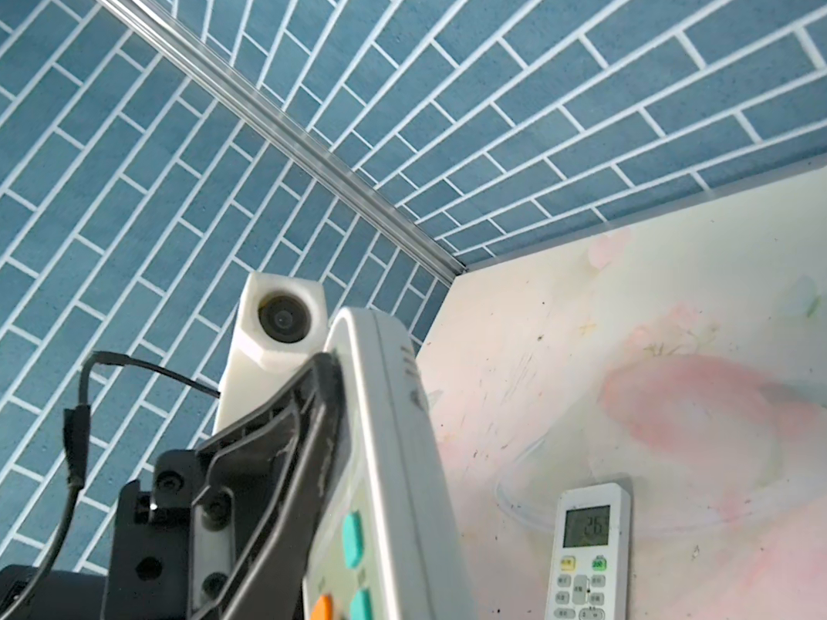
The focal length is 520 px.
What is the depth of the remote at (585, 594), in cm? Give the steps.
True size: about 5.5 cm
Edges: (547, 592), (626, 597)
Size in pixels = sqrt((626 - 547)^2 + (597 - 592)^2) = 79 px
Depth = focal length * true size / size in pixels = 520 * 5.5 / 79 = 36.2 cm
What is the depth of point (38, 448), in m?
0.623
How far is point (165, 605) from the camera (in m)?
0.150
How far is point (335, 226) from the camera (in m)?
0.807
